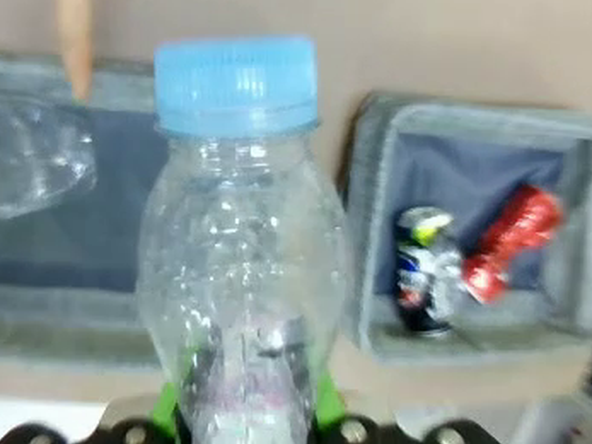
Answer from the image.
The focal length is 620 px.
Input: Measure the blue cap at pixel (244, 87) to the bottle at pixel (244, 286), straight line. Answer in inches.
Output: The distance separating the blue cap at pixel (244, 87) and the bottle at pixel (244, 286) is roughly 1.3 inches.
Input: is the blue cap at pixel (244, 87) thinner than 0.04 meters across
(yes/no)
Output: yes
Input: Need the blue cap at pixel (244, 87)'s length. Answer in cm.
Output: End to end, the blue cap at pixel (244, 87) spans about 2.9 centimeters.
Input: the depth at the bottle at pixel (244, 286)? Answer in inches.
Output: The estimated depth of the bottle at pixel (244, 286) from the camera is 4.0 inches.
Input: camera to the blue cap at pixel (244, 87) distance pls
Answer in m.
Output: The blue cap at pixel (244, 87) is at a depth of 0.103 meters.
